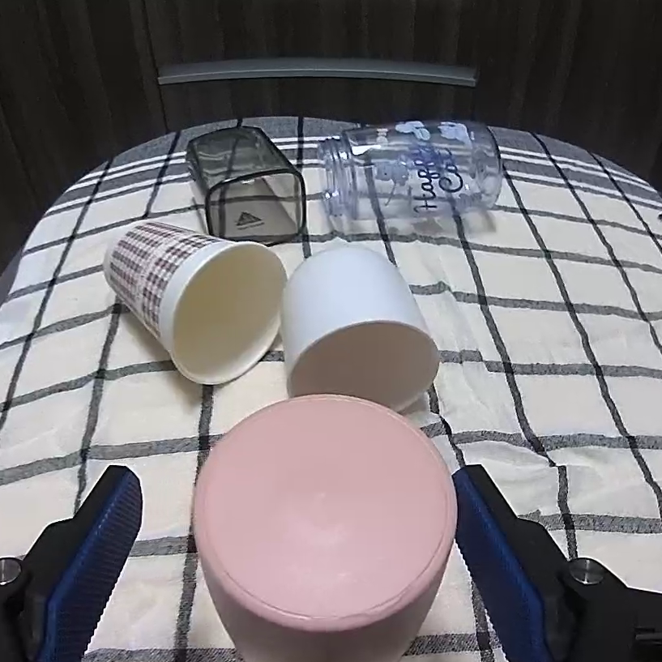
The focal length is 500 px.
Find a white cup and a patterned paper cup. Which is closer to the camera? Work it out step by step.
White cup: pixel (356, 335), depth ≈ 19.7 cm
Patterned paper cup: pixel (207, 295), depth ≈ 22.3 cm
Compare the depths: 19.7 < 22.3
Closer: white cup
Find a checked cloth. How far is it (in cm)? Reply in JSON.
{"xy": [608, 382], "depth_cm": 24.4}
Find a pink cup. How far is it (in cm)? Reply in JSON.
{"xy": [324, 507], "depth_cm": 9.8}
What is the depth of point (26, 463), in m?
0.225
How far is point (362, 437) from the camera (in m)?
0.110
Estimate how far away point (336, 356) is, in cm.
20.4
